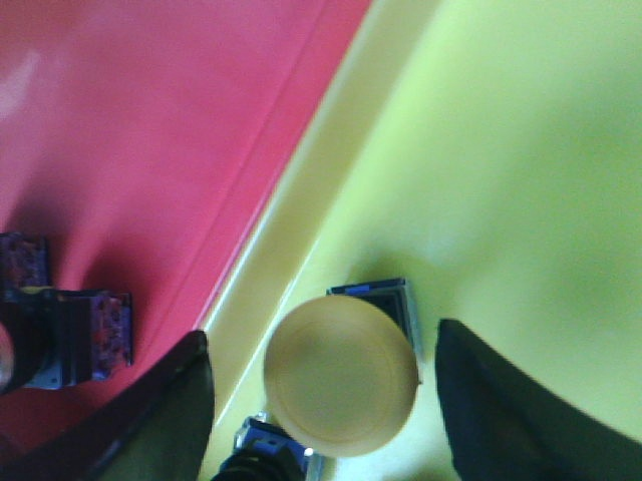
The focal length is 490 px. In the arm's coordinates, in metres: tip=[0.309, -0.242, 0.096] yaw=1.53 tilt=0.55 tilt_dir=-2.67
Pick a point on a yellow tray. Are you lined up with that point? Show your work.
Yellow tray: pixel (464, 164)
Spot straight below the gripper: (333, 362)
Gap right in the picture ≈ 0.031 m
Gap up in the picture ≈ 0.062 m
Picture right, in the arm's axes = (cos(yaw), sin(yaw)) = (cos(1.53), sin(1.53)) = (0.041, 0.999)
Picture up, in the arm's axes = (-sin(yaw), cos(yaw)) = (-0.999, 0.041)
Move = gap right * picture right + gap up * picture up = 0.031 * (0.041, 0.999) + 0.062 * (-0.999, 0.041) = (-0.061, 0.034) m
Target = tip + move = (0.309, -0.242) + (-0.061, 0.034) = (0.248, -0.208) m
Distance to move = sqrt((-0.061)^2 + 0.034^2) = 0.070 m
Lined up (within 0.02 m)? 0.070 >= 0.02, so no
